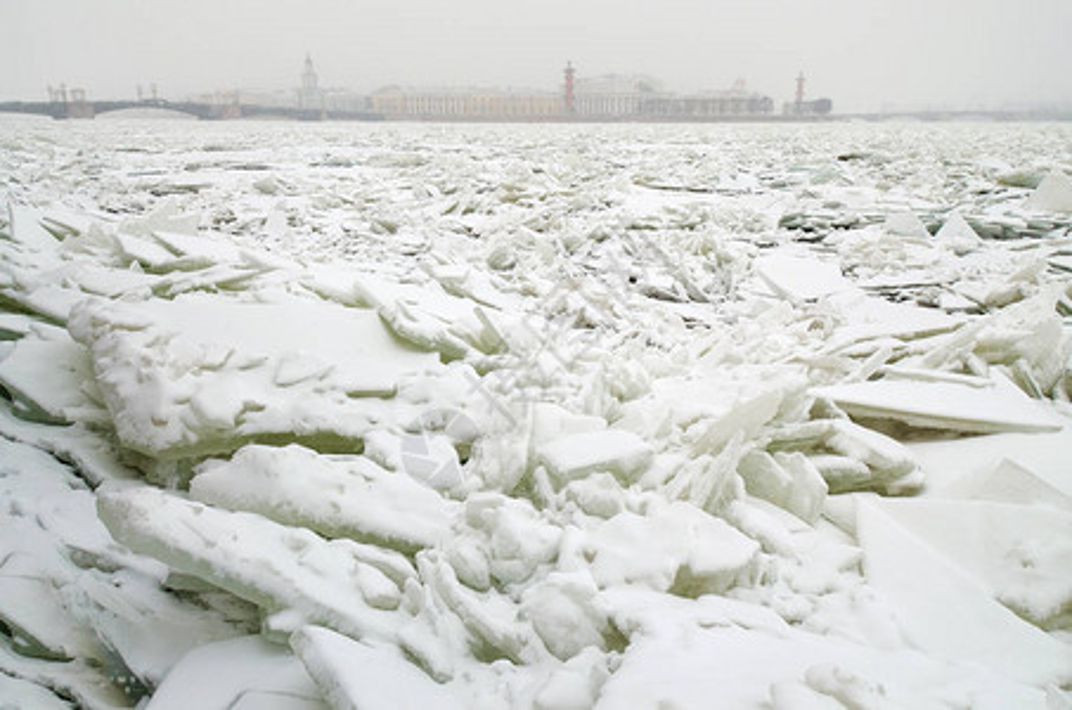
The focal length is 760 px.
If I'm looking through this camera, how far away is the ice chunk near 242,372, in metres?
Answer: 4.12
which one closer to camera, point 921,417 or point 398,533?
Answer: point 398,533
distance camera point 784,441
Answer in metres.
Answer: 3.92
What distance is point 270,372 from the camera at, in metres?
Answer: 4.16
